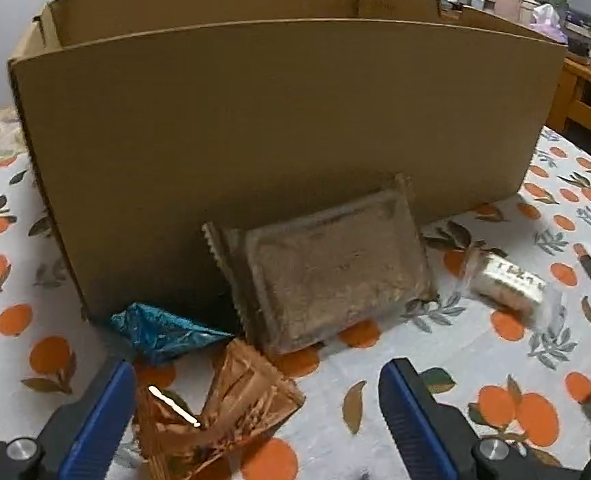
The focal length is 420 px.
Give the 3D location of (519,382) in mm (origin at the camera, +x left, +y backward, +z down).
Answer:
(-104, -165, 64)

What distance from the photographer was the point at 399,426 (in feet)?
0.328

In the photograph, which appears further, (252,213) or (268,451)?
(252,213)

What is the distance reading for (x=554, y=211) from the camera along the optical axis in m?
0.282

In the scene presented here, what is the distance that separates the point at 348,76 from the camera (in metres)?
0.151

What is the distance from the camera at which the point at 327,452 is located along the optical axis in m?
0.139

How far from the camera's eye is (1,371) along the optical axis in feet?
0.478

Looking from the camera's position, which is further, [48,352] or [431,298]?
[431,298]

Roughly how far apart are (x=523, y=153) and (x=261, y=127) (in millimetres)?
208

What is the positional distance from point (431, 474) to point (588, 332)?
0.177 metres

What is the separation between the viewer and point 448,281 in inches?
8.43

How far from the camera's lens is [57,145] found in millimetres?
114

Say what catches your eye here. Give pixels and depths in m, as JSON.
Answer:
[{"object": "teal packet", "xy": [168, 331], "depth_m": 0.158}, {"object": "cardboard box", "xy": [277, 102], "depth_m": 0.144}, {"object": "brown flat pack", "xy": [324, 273], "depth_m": 0.171}, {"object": "crumpled copper wrapper", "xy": [215, 416], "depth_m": 0.126}]

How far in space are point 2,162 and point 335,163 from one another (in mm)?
285

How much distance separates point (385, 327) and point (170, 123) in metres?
0.128

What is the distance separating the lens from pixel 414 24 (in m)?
0.148

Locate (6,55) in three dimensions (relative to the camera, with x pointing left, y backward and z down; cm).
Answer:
(129.8, -144.8, -87.0)

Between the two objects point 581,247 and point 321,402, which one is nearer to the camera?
point 321,402
